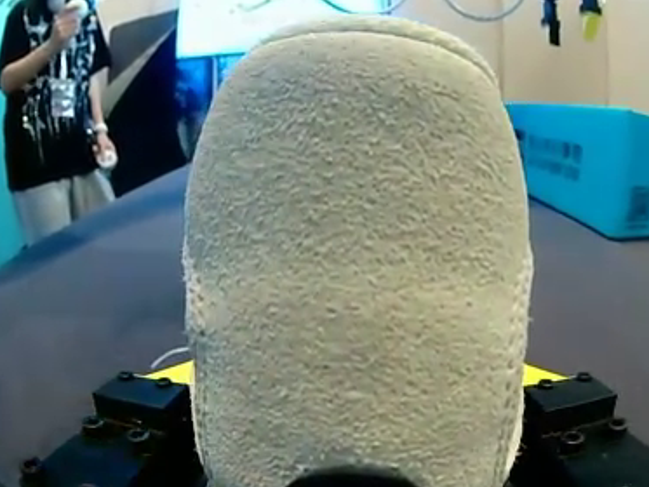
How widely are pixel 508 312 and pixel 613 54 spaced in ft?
8.381

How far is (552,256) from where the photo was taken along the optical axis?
0.910 feet

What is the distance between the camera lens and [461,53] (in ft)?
0.211

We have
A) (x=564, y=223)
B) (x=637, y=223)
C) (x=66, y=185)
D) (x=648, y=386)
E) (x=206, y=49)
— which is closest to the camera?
(x=648, y=386)

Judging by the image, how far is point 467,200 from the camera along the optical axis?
6.0 cm

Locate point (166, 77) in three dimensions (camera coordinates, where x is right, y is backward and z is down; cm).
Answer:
(-88.3, -172.1, -88.4)

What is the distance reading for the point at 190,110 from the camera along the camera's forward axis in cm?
192.8

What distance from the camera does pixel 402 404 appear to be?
56mm

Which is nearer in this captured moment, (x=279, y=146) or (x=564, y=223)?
(x=279, y=146)

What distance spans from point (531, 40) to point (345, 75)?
2.223 m

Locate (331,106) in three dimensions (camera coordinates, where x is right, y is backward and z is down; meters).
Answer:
(0.001, -0.061, -0.024)

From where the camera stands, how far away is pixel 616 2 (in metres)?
1.328

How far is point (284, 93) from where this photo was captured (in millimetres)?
63

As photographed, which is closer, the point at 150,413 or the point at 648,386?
the point at 150,413

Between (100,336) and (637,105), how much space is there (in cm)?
250.1

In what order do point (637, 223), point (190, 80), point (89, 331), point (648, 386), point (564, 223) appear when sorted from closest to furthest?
1. point (648, 386)
2. point (89, 331)
3. point (637, 223)
4. point (564, 223)
5. point (190, 80)

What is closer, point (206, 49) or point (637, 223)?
point (637, 223)

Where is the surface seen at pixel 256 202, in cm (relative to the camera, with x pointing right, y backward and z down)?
(-1.2, -6.3, -0.7)

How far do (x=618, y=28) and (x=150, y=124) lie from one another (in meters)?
2.816

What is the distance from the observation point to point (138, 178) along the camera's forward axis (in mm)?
1719

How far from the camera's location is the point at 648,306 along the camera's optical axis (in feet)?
0.594

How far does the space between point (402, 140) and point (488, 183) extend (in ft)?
0.058

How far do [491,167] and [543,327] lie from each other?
0.169 m
